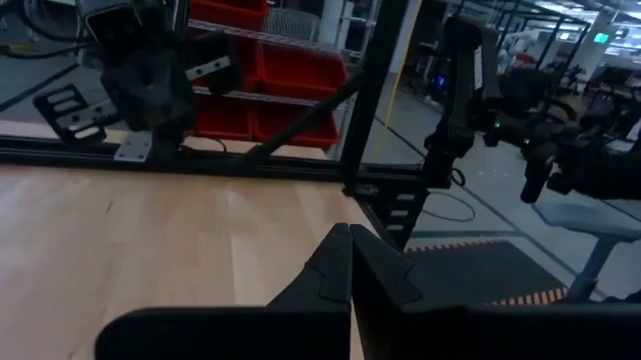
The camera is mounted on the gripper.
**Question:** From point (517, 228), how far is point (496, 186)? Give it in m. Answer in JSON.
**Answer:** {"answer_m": 0.85}

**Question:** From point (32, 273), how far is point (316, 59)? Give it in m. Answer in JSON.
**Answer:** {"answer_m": 2.17}

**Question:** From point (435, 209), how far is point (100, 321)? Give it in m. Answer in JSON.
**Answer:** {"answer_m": 2.52}

